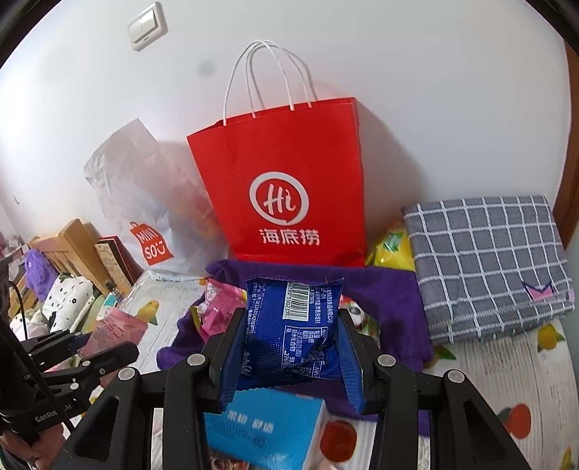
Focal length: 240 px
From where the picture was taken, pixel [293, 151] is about 11.0 inches away.
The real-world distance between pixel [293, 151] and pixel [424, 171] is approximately 9.0 inches.
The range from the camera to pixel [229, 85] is 13.0 inches.
